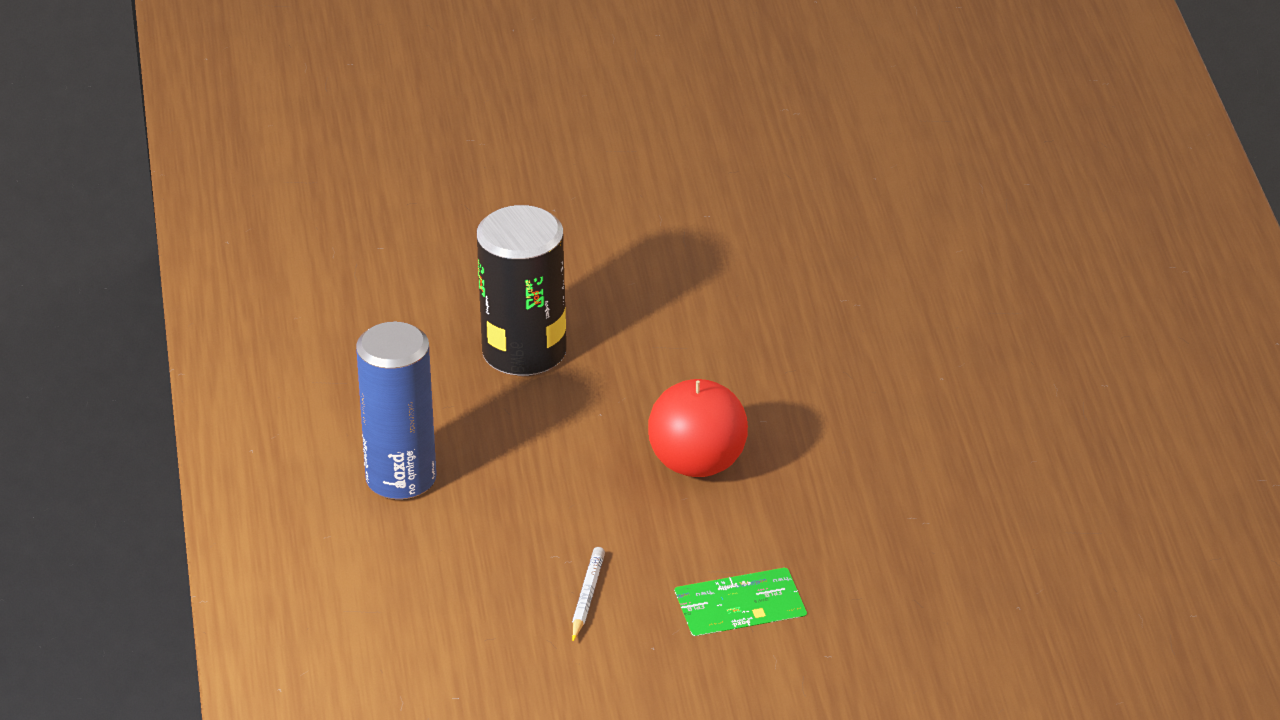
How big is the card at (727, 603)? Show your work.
Physical size: about 8.5 cm
Edges: (683, 612), (797, 591)
Size in pixels = sqrt((797 - 683)^2 + (612 - 591)^2) = 116 px
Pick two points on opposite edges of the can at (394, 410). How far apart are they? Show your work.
Physical size: about 5.3 cm
Edges: (361, 413), (432, 408)
Size in pixels = sqrt((432 - 361)^2 + (413 - 408)^2) = 71 px
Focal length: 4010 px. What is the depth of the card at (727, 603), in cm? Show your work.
Depth = focal length * physical size / size in pixels = 4010 * 8.5 / 116 = 293.8 cm
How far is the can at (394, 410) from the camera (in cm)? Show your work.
Depth = focal length * physical size / size in pixels = 4010 * 5.3 / 71 = 299.3 cm
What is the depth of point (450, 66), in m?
3.441
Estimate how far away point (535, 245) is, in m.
3.036
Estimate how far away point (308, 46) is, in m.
3.467
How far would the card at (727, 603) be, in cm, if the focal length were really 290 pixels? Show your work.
Depth = focal length * physical size / size in pixels = 290 * 8.5 / 116 = 21.2 cm
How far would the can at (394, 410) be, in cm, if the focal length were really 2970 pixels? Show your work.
Depth = focal length * physical size / size in pixels = 2970 * 5.3 / 71 = 221.7 cm
